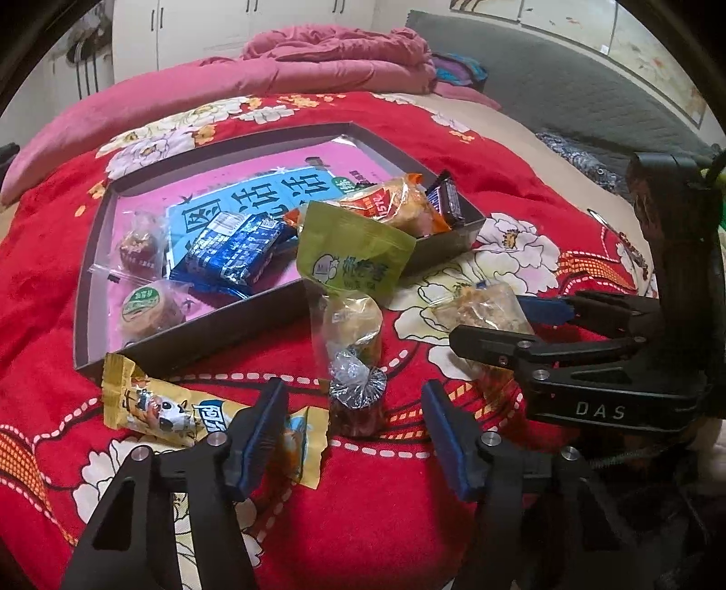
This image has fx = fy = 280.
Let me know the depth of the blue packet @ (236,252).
It's about 15.3 cm away.
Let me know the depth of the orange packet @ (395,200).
It's about 16.8 cm away.
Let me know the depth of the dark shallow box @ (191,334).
It's about 12.0 cm away.
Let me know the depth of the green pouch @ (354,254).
It's about 14.3 cm away.
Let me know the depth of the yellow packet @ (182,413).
It's about 9.7 cm away.
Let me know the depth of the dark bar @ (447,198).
It's about 19.8 cm away.
